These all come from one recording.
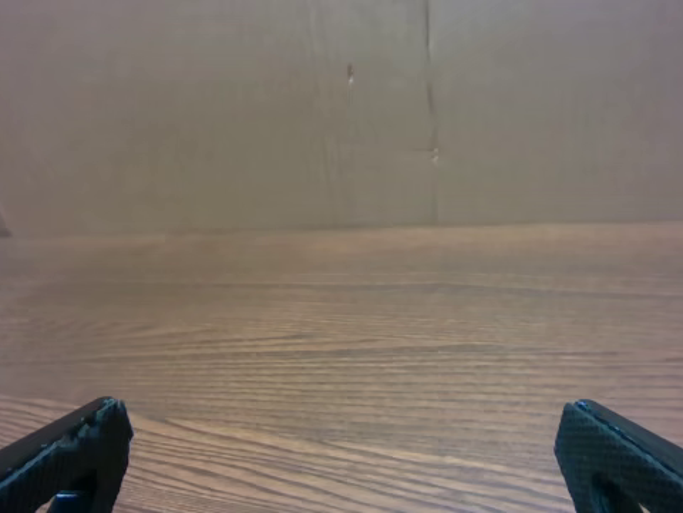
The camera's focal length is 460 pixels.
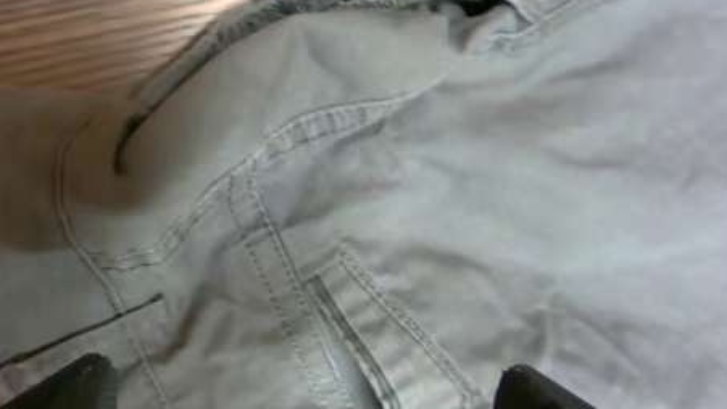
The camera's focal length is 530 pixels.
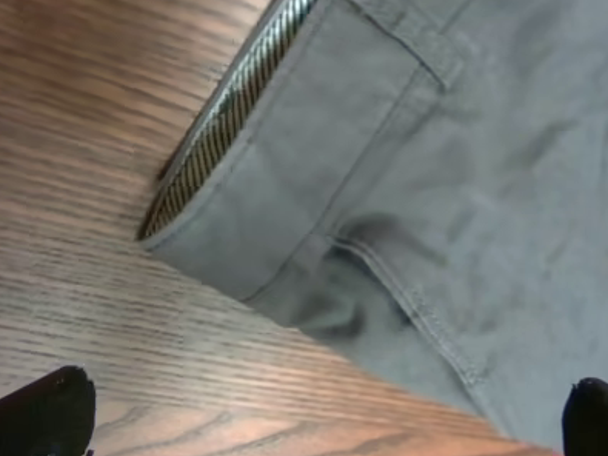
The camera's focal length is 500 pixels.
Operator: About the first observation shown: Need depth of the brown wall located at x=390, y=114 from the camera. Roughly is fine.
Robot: 59 centimetres.
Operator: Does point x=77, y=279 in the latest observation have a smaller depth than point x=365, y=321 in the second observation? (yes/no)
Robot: Yes.
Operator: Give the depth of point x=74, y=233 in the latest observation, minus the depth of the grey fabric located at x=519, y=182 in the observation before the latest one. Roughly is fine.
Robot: -6 centimetres.
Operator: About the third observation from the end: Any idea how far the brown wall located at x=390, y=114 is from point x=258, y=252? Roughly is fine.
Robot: 26 centimetres.
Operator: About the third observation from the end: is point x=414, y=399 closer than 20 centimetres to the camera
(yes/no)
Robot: No.
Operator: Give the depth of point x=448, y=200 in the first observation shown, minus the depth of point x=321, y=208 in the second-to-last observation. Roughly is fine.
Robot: 43 centimetres.
